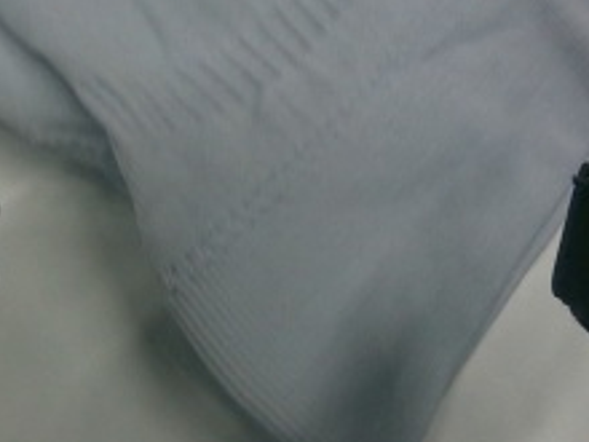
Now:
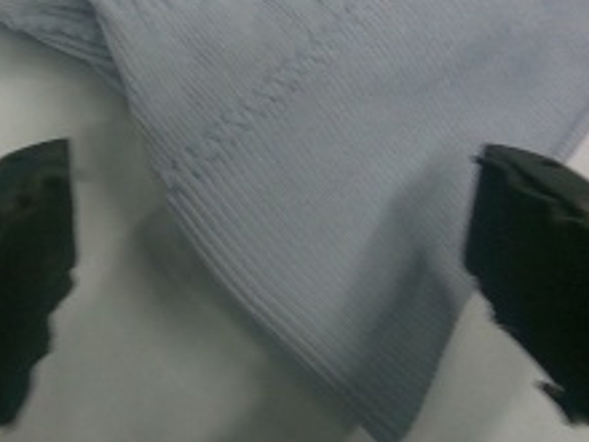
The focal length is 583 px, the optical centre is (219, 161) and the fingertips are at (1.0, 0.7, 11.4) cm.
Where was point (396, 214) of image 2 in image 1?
[376, 312]
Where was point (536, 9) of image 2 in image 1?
[504, 118]
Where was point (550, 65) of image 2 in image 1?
[518, 169]
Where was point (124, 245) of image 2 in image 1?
[132, 341]
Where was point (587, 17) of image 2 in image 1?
[552, 123]
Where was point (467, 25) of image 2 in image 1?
[439, 135]
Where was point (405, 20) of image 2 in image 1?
[382, 133]
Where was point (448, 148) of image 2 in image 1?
[424, 249]
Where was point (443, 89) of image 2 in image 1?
[418, 195]
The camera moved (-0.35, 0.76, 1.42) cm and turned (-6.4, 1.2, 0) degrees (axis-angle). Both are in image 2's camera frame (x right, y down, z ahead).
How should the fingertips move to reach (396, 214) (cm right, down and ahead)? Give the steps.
Same point in image 1: (376, 312)
Lens distortion: small
With the camera's turn undone = (376, 312) rotated by (6.4, -1.2, 0) degrees = (360, 244)
Parallax in x = 360 - 396 = -36 px
Pixels from centre = 360 - 219 = 141 px
Depth = (focal length · move right - pixels from centre · move ahead) / parallax = (583 · (-0.35) - 141 · 1.42) / (-36) = (-204.05 - 200.22) / (-36) = -404.27 / (-36) = 11.2 cm
Right of the camera = (x - centre x) · depth / focal length = (396 - 219) · 11.2 / 583 = 3.4 cm
Down from the camera = (y - centre y) · depth / focal length = (214 - 161) · 11.2 / 583 = 1.0 cm
From the fingertips = (right, down, depth) - fingertips = (3.4, 1.0, 11.2) - (1.0, 0.7, 11.4) = (2.4, 0.3, -0.2) cm
If I closed now, would that point be between the fingertips? maybe
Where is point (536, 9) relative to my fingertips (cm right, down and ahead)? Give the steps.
Same point in image 1: (504, 118)
Lens distortion: small
With the camera's turn undone = (504, 118) rotated by (6.4, -1.2, 0) degrees = (493, 52)
Parallax in x = 493 - 536 = -43 px
Pixels from centre = 493 - 219 = 274 px
Depth = (focal length · move right - pixels from centre · move ahead) / parallax = (583 · (-0.35) - 274 · 1.42) / (-43) = (-204.05 - 389.08) / (-43) = -593.13 / (-43) = 13.8 cm
Right of the camera = (x - centre x) · depth / focal length = (536 - 219) · 13.8 / 583 = 7.5 cm
Down from the camera = (y - centre y) · depth / focal length = (9 - 161) · 13.8 / 583 = -3.6 cm
From the fingertips = (right, down, depth) - fingertips = (7.5, -3.6, 13.8) - (1.0, 0.7, 11.4) = (6.5, -4.3, 2.4) cm
If I closed now, would that point be between the fingertips? no
